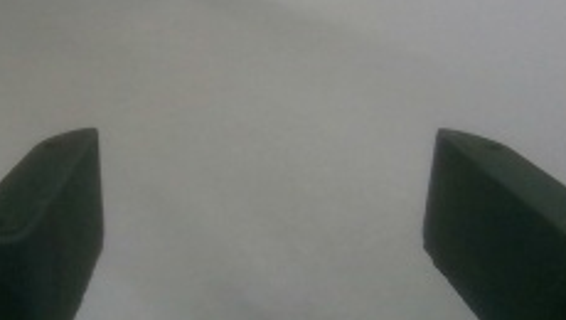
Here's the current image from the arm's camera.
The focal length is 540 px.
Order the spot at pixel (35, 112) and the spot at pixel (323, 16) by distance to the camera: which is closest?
The spot at pixel (35, 112)

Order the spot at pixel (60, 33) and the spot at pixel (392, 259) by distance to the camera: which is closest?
The spot at pixel (392, 259)

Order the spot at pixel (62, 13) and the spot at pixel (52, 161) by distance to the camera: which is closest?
The spot at pixel (52, 161)

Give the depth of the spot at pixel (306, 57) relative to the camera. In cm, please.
22.8cm

